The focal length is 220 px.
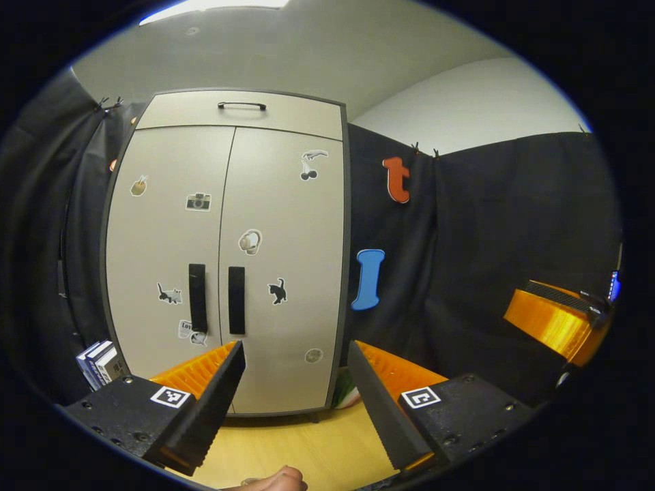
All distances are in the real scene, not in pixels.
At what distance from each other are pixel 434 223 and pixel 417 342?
2.566 feet

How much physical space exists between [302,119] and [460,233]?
96.2 cm

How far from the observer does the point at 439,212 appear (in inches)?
44.47

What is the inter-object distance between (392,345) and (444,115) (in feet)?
5.815

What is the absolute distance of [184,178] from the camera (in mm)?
329

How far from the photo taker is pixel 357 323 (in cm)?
97.6

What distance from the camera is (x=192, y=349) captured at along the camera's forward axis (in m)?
0.327

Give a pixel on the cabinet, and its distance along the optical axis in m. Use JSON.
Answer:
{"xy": [227, 252], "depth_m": 0.362}

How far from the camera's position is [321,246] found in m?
0.437

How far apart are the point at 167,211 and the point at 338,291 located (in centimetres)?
38.7

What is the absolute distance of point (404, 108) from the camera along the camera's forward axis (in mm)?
1537

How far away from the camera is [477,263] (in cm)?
86.2

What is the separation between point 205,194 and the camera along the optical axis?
13.61 inches

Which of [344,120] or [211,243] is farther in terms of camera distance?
[344,120]

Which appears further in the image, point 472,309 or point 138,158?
point 472,309

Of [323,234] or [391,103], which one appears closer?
[323,234]

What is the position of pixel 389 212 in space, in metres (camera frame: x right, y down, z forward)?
(0.304, -0.179, 1.013)

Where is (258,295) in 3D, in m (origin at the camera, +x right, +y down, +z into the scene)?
(-0.126, 0.107, 0.383)
